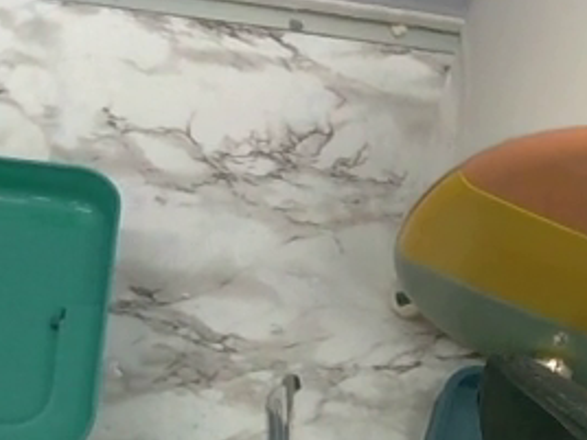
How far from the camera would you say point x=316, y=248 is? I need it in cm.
53.9
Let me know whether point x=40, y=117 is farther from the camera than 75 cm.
no
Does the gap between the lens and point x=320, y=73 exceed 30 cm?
yes
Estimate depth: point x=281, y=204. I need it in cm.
54.7
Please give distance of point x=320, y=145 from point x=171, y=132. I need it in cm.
9.7
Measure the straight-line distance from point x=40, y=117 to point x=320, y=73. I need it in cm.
18.9
